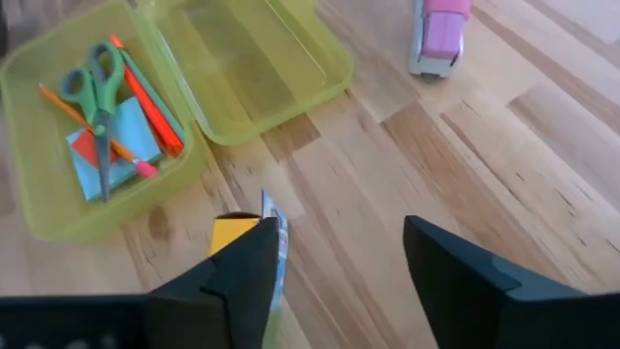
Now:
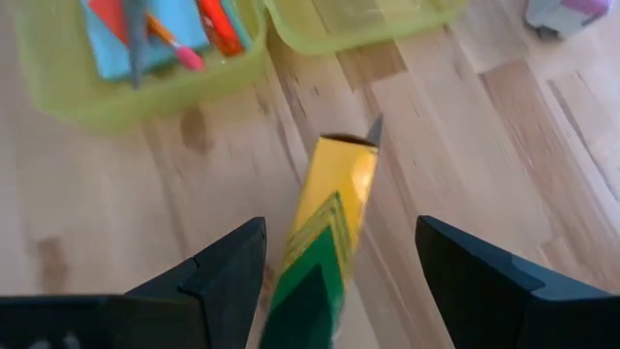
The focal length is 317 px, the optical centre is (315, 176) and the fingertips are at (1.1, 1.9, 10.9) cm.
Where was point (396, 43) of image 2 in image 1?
[308, 114]
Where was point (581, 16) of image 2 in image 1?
[447, 61]
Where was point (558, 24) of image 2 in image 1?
[434, 69]
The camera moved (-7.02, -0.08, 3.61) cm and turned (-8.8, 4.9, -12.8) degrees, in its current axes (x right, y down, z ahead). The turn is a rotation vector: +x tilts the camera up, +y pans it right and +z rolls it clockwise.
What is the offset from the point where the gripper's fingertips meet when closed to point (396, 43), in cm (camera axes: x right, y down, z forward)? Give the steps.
Match in image 1: (308, 114)
Lens distortion: small
Corrected for the turn = (308, 114) rotated by (8.8, -4.9, 12.8) degrees = (300, 58)
Shift in x = 300 − 396 = -96 px
Pixels from centre = 300 − 315 = -15 px
Depth = (focal length × move right − pixels from centre × move ahead) / shift = (317 × (-7.02) − (-15) × 3.61) / (-96) = (-2225.34 − (-54.15)) / (-96) = -2171.19 / (-96) = 22.6 cm
Right of the camera = (x − centre x) × depth / focal length = (396 − 315) × 22.6 / 317 = 5.8 cm
Down from the camera = (y − centre y) × depth / focal length = (43 − 176) × 22.6 / 317 = -9.5 cm
Offset = (right, down, depth) − fingertips = (5.8, -9.5, 22.6) − (1.1, 1.9, 10.9) = (4.7, -11.4, 11.7) cm
Would the fingertips close on that exact spot? no
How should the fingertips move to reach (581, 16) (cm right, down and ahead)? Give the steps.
Match in image 1: (447, 61)
Lens distortion: small
Corrected for the turn = (447, 61) rotated by (8.8, -4.9, 12.8) degrees = (451, 39)
Shift in x = 451 − 581 = -130 px
Pixels from centre = 451 − 315 = 136 px
Depth = (focal length × move right − pixels from centre × move ahead) / shift = (317 × (-7.02) − 136 × 3.61) / (-130) = (-2225.34 − 490.96) / (-130) = -2716.3 / (-130) = 20.9 cm
Right of the camera ≈ 17.7 cm
Down from the camera ≈ -10.6 cm
Offset = (right, down, depth) − fingertips = (17.7, -10.6, 20.9) − (1.1, 1.9, 10.9) = (16.6, -12.5, 10.0) cm
Would the fingertips close on that exact spot? no
